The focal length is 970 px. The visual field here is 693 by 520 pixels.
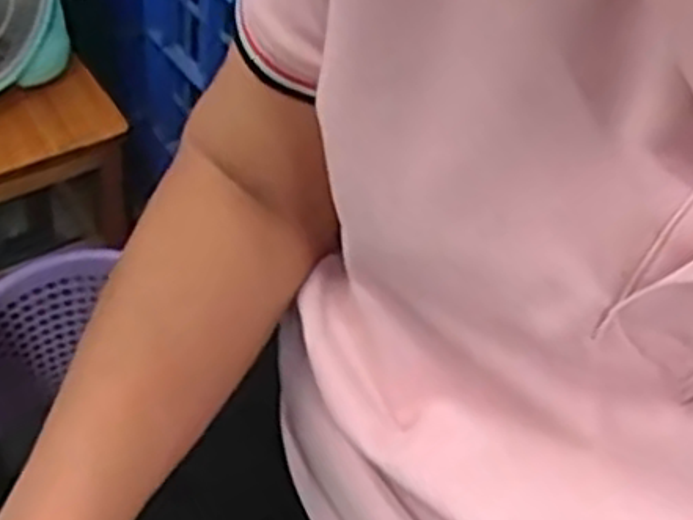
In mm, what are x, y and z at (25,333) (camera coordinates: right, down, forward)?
(-348, 80, 1011)

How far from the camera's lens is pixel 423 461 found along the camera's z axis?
0.338 meters

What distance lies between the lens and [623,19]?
23.8 centimetres

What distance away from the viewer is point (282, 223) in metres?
0.402

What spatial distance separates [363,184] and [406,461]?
0.331 feet

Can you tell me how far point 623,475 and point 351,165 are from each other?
0.121 m

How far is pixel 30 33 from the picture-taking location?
3.116 feet

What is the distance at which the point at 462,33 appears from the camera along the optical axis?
0.262 m

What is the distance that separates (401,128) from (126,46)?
1.017 meters

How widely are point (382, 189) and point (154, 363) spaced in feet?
0.385

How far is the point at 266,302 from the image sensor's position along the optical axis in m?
0.404

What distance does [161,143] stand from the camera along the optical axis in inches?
48.16

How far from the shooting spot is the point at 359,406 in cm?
37.1

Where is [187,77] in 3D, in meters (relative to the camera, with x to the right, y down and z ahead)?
(-0.182, -0.200, 1.099)

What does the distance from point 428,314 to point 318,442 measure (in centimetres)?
13.3

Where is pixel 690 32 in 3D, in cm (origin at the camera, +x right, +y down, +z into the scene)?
(6.3, -4.2, 20.1)

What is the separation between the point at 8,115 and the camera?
945 mm

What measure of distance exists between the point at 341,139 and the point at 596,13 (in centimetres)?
8.6
